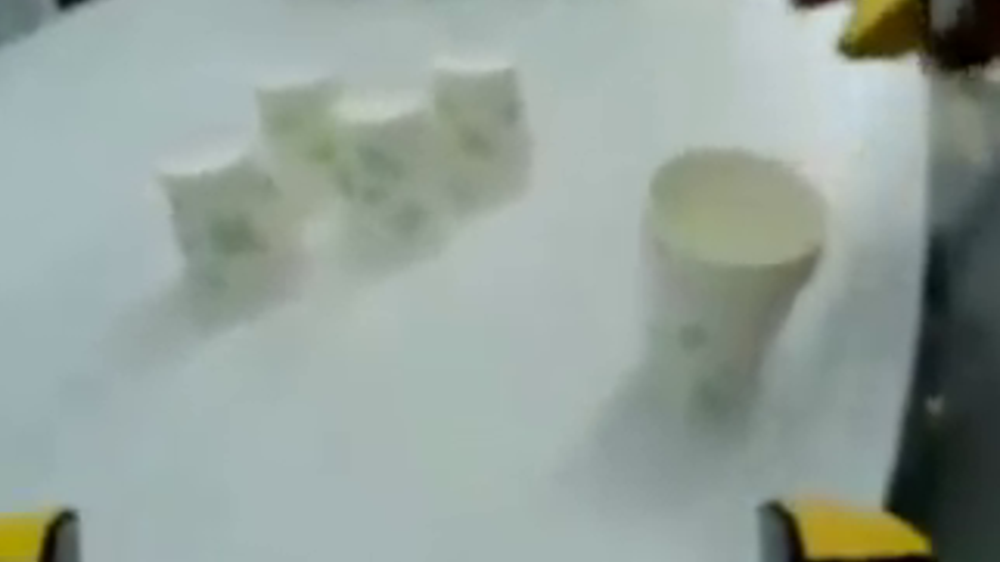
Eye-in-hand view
Grasp planning: width of the paper cup @ (228, 212)?
A) 4.2 cm
B) 8.4 cm
C) 12.0 cm
D) 5.9 cm
D)
How far back from the lens is the paper cup @ (228, 212)?
A) 59.1 cm
B) 31.6 cm
B)
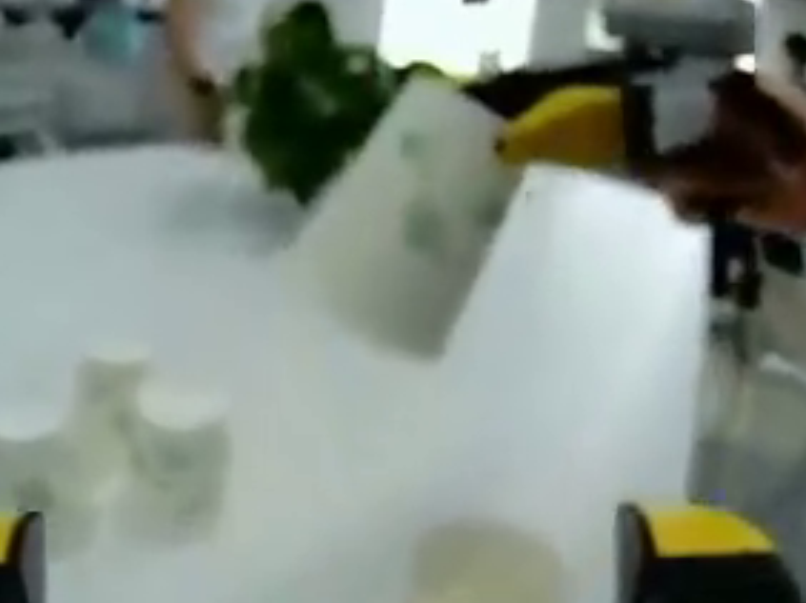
Grasp planning: width of the pale paper cup @ (395, 244)?
A) 5.6 cm
B) 3.3 cm
A)
How far back from the lens is the pale paper cup @ (395, 244)?
A) 19.4 cm
B) 10.1 cm
A)
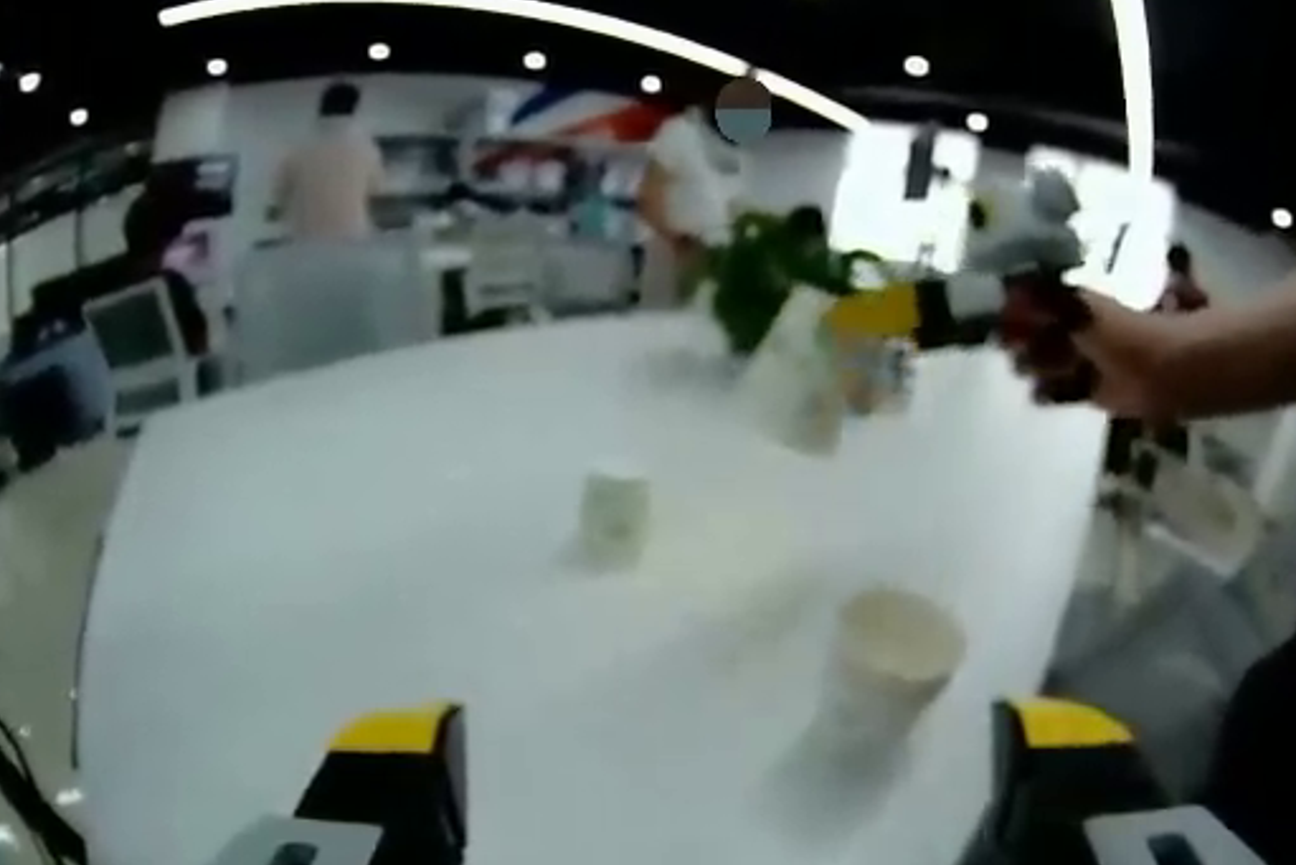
Grasp planning: width of the cup @ (617, 503)?
A) 3.5 cm
B) 5.8 cm
B)
How far back from the lens is the cup @ (617, 503)?
A) 43.0 cm
B) 360.3 cm
C) 87.4 cm
D) 177.4 cm
A)
